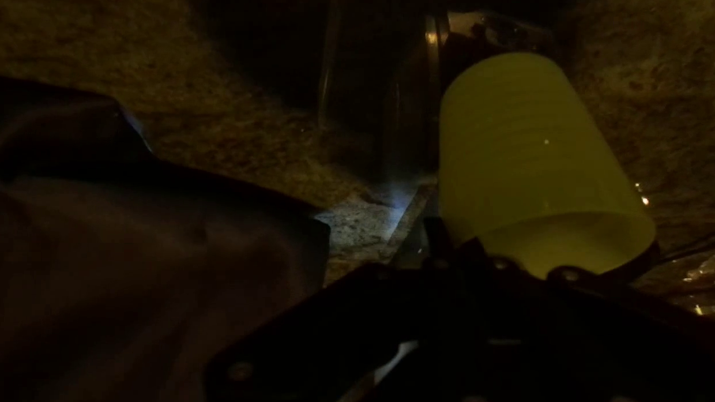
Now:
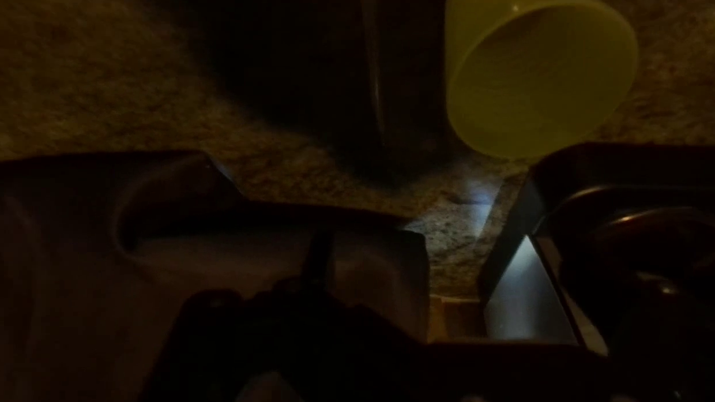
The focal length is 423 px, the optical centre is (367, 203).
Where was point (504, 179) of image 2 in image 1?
[417, 187]
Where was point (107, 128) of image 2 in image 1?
[7, 51]
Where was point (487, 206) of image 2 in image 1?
[397, 210]
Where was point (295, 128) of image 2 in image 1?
[215, 95]
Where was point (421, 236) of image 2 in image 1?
[328, 227]
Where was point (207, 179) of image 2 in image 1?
[113, 127]
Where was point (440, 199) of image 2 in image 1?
[352, 195]
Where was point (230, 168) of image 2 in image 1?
[142, 122]
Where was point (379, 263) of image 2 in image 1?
[279, 246]
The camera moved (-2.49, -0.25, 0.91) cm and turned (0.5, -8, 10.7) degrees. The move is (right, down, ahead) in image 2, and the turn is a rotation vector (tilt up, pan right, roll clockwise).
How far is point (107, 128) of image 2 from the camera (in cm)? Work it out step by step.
Match in image 1: (7, 51)
Lens distortion: small
Corrected for the turn = (7, 51) rotated by (-0.5, 8, -10.7) degrees = (81, 127)
Shift in x = 81 − 107 = -26 px
Pixels from centre = 81 − 367 = -286 px
Depth = (focal length × move right − pixels from centre × move ahead) / shift = (423 × (-2.49) − (-286) × 0.91) / (-26) = (-1053.27 − (-260.26)) / (-26) = -793.01 / (-26) = 30.5 cm
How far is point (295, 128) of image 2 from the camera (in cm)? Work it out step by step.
Match in image 1: (215, 95)
Lens distortion: small
Corrected for the turn = (215, 95) rotated by (-0.5, 8, -10.7) degrees = (263, 127)
Shift in x = 263 − 295 = -32 px
Pixels from centre = 263 − 367 = -104 px
Depth = (focal length × move right − pixels from centre × move ahead) / shift = (423 × (-2.49) − (-104) × 0.91) / (-32) = (-1053.27 − (-94.64)) / (-32) = -958.63 / (-32) = 30.0 cm
